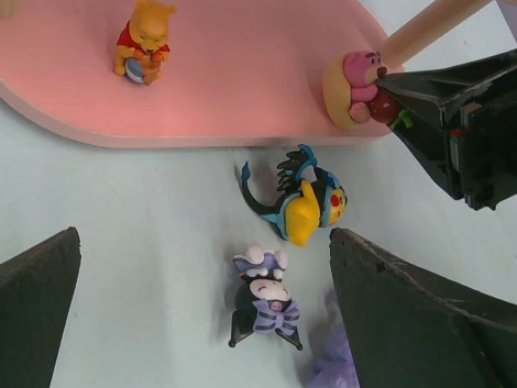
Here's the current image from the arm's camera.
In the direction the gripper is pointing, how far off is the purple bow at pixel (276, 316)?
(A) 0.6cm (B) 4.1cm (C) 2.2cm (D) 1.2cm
(C)
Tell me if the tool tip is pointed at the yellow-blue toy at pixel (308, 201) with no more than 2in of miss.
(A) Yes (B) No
(B)
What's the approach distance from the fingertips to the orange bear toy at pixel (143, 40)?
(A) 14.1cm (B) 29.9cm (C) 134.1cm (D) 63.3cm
(A)
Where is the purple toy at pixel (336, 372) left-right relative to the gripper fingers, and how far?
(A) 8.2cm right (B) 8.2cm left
(A)
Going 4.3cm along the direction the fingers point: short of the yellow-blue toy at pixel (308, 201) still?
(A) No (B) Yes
(B)
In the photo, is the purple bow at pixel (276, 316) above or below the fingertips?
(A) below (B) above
(A)
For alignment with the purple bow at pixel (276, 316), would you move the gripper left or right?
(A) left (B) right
(B)
